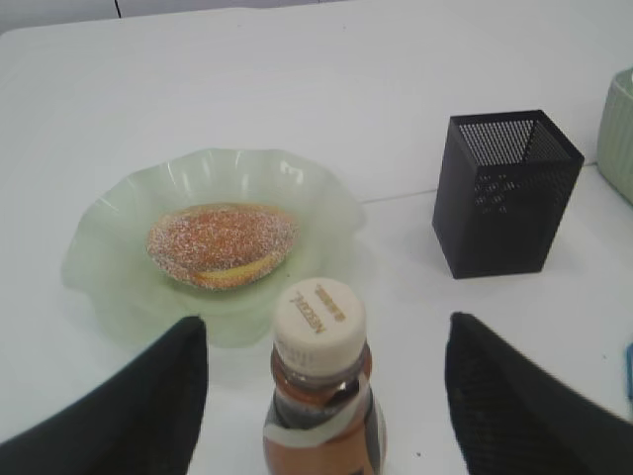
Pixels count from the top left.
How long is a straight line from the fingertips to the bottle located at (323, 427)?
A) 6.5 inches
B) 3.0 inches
B
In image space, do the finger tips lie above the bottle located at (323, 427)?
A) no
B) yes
B
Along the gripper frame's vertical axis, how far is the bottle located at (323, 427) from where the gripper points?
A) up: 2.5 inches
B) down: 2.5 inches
B
